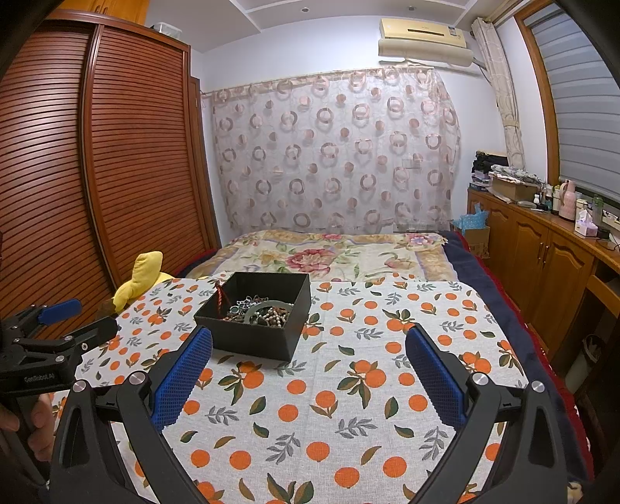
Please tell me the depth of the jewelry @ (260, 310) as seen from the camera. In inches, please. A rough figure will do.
Roughly 13 inches from the viewpoint.
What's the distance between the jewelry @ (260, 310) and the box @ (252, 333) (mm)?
Somewhere around 78 millimetres.
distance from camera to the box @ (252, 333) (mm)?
About 264 millimetres from the camera.
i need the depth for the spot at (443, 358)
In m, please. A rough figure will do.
Maybe 0.07 metres.
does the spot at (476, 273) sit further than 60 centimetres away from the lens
yes
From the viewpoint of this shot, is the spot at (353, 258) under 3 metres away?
yes
